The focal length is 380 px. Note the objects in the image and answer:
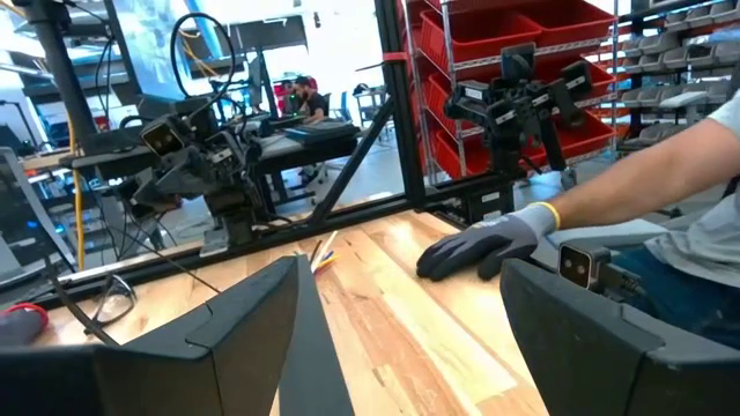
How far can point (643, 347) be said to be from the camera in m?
0.060

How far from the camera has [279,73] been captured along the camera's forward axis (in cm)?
424.0

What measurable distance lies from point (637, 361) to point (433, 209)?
0.676m

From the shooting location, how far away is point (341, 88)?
14.775ft

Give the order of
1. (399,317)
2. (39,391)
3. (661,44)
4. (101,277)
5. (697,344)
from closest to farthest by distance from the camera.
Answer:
(39,391) < (697,344) < (399,317) < (101,277) < (661,44)

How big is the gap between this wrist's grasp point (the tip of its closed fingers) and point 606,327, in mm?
53

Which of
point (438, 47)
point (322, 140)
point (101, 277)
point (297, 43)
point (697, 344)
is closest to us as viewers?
point (697, 344)

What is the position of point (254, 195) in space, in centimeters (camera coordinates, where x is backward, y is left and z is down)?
(-65.0, 20.5, -2.6)

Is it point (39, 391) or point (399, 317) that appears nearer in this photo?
point (39, 391)

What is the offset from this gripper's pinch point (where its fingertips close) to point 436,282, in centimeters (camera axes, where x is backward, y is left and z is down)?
(-34.0, -6.6, 6.7)

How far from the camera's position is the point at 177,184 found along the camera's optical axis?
48.0cm

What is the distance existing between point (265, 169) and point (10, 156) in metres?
1.491

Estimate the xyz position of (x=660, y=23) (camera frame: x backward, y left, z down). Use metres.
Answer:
(-2.879, -2.238, -1.458)

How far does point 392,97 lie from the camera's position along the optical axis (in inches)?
26.57

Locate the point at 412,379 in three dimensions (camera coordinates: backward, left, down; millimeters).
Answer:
(-300, -32, 135)

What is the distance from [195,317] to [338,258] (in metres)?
0.502

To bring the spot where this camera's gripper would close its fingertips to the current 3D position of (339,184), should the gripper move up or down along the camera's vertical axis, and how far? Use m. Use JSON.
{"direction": "up", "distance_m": 0.068}

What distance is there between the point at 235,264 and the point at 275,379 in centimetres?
57.7

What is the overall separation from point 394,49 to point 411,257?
1.207ft

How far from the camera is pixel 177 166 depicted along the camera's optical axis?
1.570 feet

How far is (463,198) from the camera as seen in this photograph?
2.516 feet

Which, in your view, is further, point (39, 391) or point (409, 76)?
point (409, 76)

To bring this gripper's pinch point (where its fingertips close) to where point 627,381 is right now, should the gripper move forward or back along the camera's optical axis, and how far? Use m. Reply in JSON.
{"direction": "back", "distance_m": 0.047}

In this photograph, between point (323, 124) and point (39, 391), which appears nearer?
point (39, 391)

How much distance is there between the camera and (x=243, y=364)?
2.69 inches

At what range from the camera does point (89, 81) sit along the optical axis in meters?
0.890
